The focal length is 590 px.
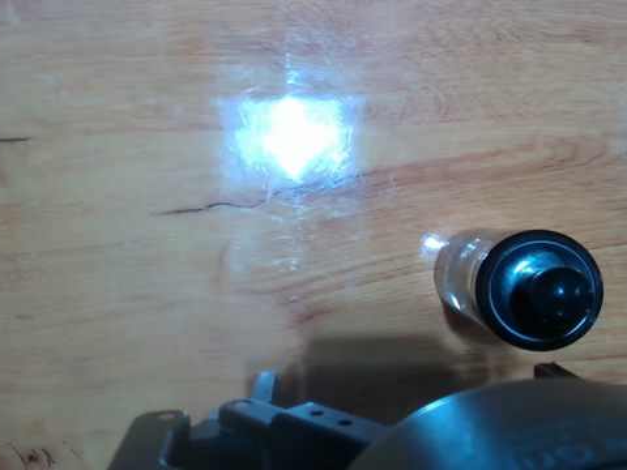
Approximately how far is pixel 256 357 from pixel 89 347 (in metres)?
0.121

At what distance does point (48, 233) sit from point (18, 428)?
14.4cm

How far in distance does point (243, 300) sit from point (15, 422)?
0.616 feet

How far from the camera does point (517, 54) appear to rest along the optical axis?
428 mm

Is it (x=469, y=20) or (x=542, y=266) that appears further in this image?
(x=469, y=20)

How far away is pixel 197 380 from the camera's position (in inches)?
16.83

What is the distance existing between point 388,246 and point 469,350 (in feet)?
0.315

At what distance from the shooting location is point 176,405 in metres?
0.429

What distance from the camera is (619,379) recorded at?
0.434 metres

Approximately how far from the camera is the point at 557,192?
430 mm

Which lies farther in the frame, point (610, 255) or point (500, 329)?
point (610, 255)

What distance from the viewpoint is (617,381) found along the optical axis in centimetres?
43.4

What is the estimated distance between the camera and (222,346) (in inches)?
16.83

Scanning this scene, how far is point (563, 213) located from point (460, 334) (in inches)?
4.51

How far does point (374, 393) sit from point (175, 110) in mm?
251

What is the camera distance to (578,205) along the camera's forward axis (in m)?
0.431

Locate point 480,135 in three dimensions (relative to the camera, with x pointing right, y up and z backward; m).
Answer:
(0.120, 0.072, -0.428)

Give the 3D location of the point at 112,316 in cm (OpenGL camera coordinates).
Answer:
(-14.5, -5.9, -42.5)

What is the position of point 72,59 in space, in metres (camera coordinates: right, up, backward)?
(-0.173, 0.126, -0.422)

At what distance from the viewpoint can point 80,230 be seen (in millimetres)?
424
